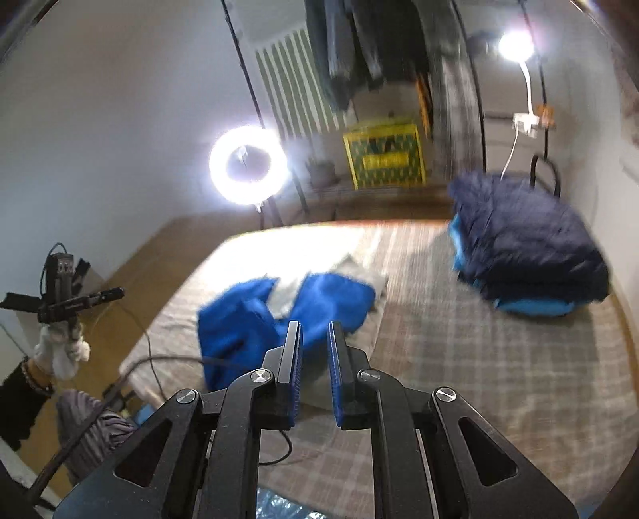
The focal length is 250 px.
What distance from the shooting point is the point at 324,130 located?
41.85 inches

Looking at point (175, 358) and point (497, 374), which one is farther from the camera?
point (175, 358)

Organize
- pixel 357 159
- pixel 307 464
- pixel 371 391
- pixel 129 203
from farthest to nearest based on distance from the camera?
1. pixel 129 203
2. pixel 357 159
3. pixel 307 464
4. pixel 371 391

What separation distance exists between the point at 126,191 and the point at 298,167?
1.84 meters

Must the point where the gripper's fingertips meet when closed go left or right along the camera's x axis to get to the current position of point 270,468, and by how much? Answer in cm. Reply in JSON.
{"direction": "left", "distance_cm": 5.9}

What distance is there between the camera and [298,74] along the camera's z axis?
901 mm

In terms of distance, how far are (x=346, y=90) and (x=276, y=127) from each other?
535 mm

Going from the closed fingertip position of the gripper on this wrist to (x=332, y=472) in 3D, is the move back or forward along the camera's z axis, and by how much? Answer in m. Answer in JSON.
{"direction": "forward", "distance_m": 0.091}

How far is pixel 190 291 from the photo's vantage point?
626 mm

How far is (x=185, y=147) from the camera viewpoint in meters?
1.81

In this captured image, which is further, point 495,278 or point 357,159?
point 357,159

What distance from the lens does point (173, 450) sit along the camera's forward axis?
0.135 feet

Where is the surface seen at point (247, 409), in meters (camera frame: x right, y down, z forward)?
(-0.019, 0.042, 0.061)

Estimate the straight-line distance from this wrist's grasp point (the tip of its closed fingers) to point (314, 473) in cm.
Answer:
24.0

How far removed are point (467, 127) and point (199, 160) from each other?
2.03m

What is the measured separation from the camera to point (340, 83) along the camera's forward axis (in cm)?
71.4

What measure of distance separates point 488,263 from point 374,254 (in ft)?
0.91

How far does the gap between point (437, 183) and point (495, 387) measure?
96.2cm

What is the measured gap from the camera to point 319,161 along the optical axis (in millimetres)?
1247

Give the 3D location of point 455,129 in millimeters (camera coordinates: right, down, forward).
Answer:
(504, -487, 669)

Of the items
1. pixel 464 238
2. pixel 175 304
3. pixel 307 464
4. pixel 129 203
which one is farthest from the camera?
pixel 129 203

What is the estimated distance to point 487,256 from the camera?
297 millimetres

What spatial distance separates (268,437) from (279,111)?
1.30 m

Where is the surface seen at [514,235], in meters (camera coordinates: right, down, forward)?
(0.318, -0.049, 0.289)

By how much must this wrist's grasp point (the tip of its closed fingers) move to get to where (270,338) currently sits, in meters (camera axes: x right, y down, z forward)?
(-0.065, 0.070, 0.217)

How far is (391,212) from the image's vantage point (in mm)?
1324

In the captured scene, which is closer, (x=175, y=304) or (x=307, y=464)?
(x=307, y=464)
